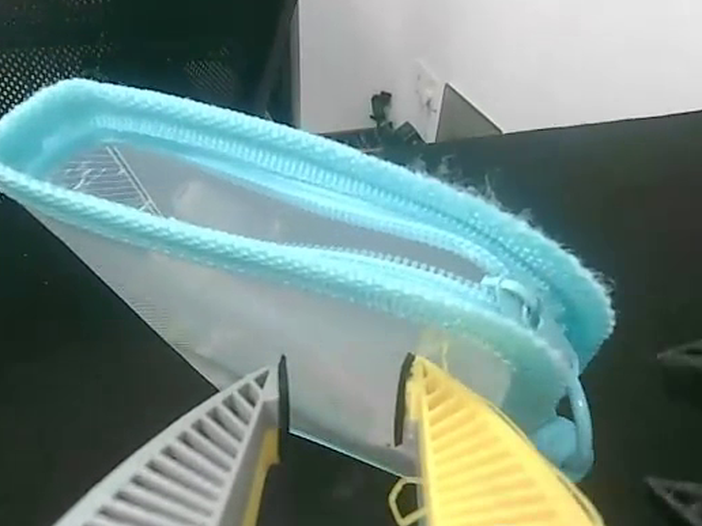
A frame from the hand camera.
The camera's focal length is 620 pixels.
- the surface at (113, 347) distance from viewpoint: 37.0 cm
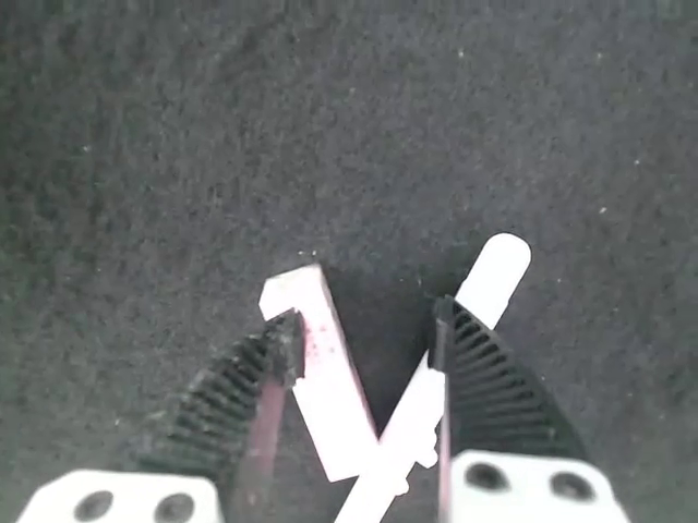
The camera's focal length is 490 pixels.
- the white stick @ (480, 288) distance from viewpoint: 12.6 cm
